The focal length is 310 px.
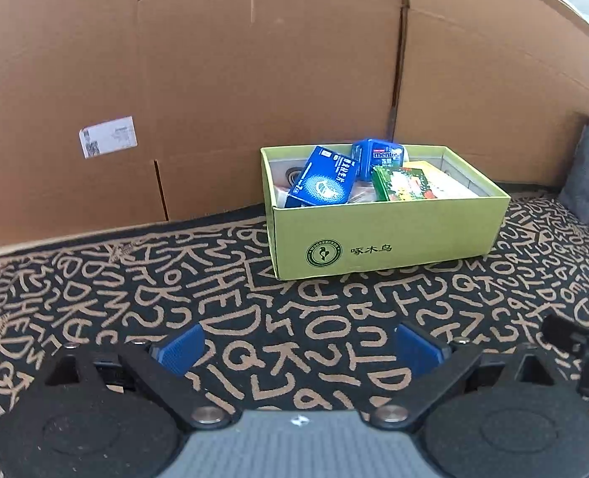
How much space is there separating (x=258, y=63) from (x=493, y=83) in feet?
1.28

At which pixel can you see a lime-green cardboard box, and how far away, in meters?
[388,233], 0.301 meters

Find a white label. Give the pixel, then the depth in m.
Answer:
(109, 137), 0.332 m

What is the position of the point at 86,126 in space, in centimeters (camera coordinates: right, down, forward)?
(-26.6, -14.6, 31.4)

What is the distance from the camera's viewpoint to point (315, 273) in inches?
12.45

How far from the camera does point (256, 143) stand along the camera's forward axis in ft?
1.30

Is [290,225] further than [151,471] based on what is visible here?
Yes

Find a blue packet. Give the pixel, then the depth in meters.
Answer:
[323,183], 0.314 meters

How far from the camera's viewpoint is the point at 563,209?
1.632 ft

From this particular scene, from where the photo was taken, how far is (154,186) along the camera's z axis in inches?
15.29

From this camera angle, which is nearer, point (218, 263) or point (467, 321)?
point (467, 321)

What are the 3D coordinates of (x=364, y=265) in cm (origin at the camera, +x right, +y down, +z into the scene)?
(7.4, 2.8, 32.3)

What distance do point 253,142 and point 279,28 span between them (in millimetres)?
155

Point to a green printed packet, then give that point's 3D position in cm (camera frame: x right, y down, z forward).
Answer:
[403, 183], at (11.5, -6.0, 31.5)

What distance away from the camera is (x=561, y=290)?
0.957 feet

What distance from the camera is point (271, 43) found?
323mm

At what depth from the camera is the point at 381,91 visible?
15.49 inches

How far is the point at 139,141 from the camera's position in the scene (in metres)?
0.35

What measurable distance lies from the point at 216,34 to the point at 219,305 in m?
0.30

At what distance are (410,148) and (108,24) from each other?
0.44 m

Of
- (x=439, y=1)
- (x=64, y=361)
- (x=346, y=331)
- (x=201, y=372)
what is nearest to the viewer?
(x=64, y=361)
